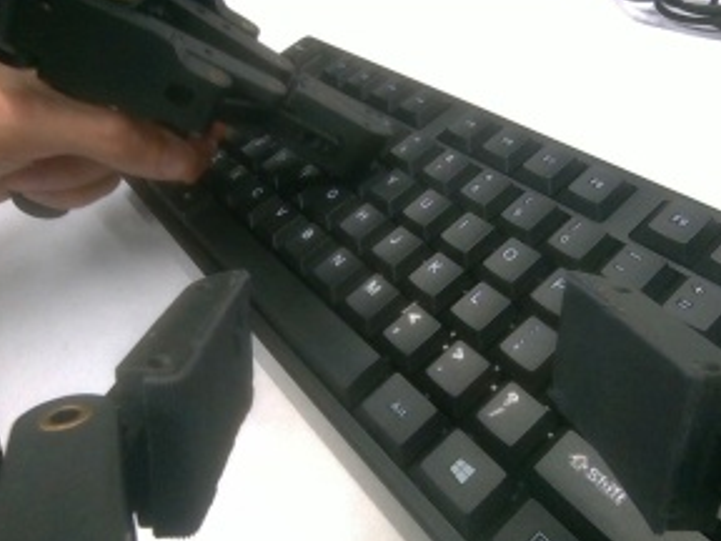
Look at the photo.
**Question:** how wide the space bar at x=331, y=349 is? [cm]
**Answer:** roughly 1.7 cm

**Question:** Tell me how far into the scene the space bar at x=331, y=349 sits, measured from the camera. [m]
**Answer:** Around 0.166 m.

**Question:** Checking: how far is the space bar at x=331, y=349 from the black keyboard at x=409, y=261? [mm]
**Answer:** Around 39 mm, point to point.

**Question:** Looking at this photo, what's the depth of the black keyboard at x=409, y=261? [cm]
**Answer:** Estimated at 17.9 cm.

